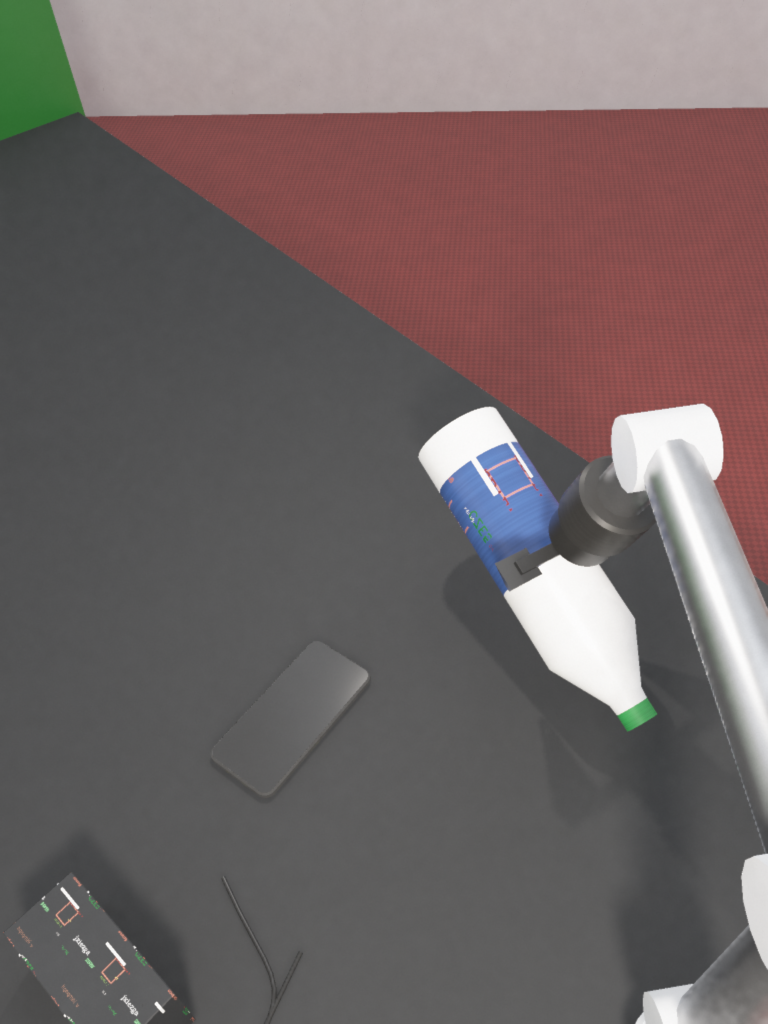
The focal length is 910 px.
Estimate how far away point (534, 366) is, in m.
2.342
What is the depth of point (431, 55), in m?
3.206
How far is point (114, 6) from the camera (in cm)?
320.5
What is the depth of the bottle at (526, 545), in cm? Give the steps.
True size: about 31.2 cm
Edges: (447, 425), (643, 722)
Apparent size = sqrt((643 - 447)^2 + (722 - 425)^2) = 356 px
Distance = focal length * true size / apparent size = 910 * 31.2 / 356 = 79.8 cm
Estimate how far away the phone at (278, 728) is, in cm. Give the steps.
True size: about 15.5 cm
Edges: (236, 778), (342, 655)
Apparent size = sqrt((342 - 236)^2 + (778 - 655)^2) = 162 px
Distance = focal length * true size / apparent size = 910 * 15.5 / 162 = 87.1 cm
